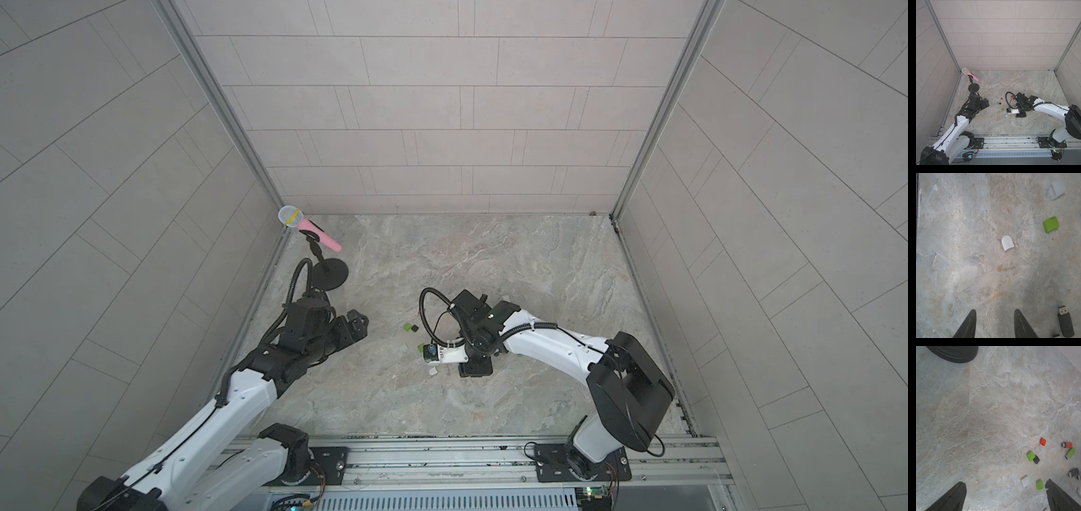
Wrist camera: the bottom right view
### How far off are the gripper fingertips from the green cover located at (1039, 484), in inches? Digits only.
6.9

